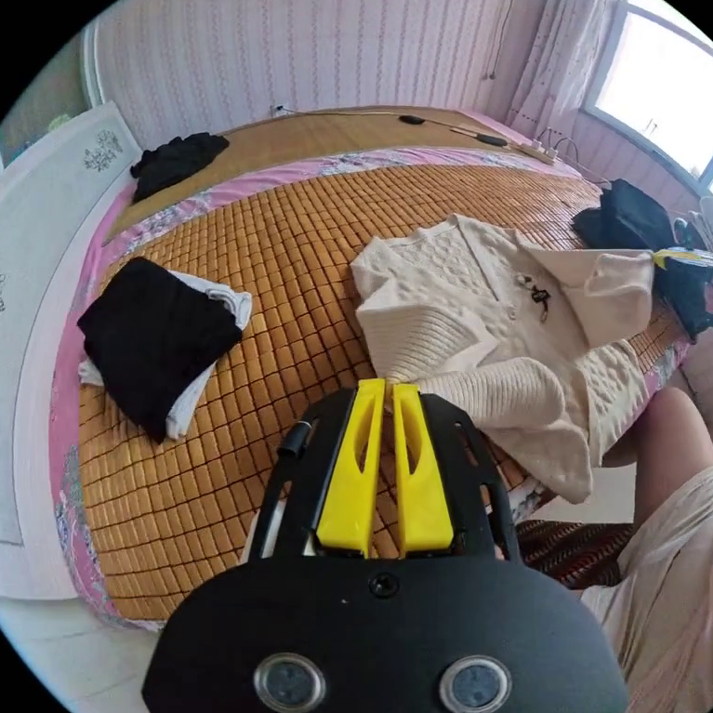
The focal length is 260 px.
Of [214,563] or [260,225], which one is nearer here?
[214,563]

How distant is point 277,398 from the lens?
1.171 ft

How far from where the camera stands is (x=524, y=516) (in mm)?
279

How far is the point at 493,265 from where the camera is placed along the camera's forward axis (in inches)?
18.85

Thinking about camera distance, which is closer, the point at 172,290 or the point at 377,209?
the point at 172,290

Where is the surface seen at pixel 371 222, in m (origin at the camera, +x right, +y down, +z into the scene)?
(0.026, -0.301, 0.549)

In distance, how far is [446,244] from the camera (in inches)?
20.04

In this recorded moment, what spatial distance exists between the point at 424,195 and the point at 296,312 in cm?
49.3

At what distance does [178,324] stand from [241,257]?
214 millimetres

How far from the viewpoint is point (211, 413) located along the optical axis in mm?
354

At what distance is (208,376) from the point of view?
14.88 inches

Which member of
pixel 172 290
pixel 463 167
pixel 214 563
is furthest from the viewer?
pixel 463 167

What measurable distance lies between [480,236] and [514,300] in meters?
0.200

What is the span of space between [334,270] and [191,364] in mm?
285

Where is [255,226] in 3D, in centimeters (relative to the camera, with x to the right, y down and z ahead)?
(-24.7, -31.0, 56.7)

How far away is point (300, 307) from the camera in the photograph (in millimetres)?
432

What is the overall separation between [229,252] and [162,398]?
1.122 ft

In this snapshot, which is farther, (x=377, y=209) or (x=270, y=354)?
(x=377, y=209)

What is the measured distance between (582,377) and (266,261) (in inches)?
24.58

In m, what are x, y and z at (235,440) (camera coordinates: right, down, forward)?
(-0.171, 0.112, 0.334)

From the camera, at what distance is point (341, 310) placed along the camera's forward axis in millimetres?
428

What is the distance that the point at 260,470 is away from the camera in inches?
12.35

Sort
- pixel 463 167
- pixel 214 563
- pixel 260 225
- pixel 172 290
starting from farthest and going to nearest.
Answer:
pixel 463 167, pixel 260 225, pixel 172 290, pixel 214 563
